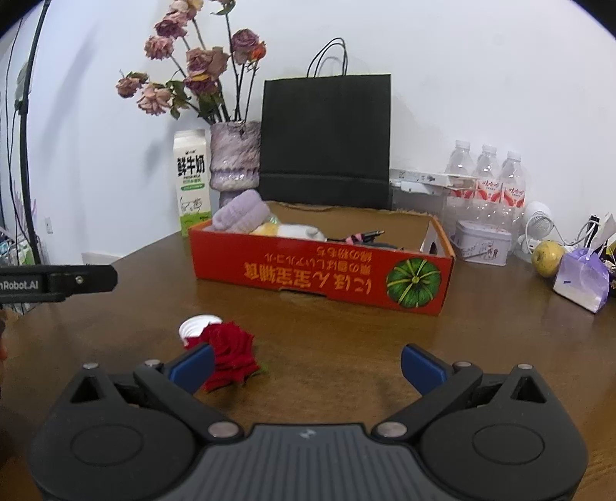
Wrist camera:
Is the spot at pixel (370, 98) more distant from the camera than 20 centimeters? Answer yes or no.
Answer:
Yes
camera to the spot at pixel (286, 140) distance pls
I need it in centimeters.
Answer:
50.2 centimeters.
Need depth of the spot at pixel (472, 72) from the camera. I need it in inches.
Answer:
Roughly 16.6 inches from the viewpoint.
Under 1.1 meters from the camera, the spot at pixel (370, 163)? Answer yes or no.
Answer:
Yes
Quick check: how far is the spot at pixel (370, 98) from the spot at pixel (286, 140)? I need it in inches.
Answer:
Around 7.0 inches.
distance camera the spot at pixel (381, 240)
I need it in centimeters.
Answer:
Estimated at 50.5 centimeters.
